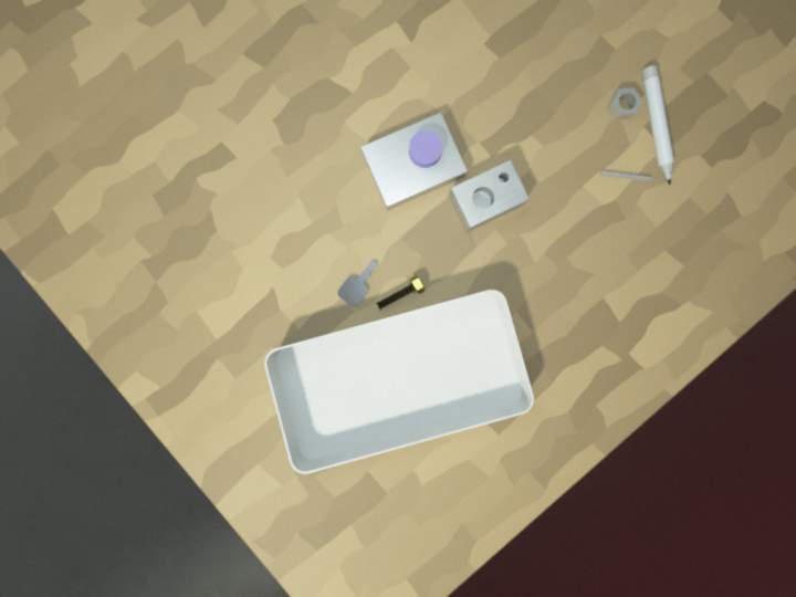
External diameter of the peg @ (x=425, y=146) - 3.2 centimeters
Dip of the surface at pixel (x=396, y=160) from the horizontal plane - 0°
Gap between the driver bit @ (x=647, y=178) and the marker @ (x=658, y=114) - 1.0 centimeters
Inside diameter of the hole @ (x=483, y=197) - 2.1 centimeters
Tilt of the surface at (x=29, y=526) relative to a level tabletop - 90°
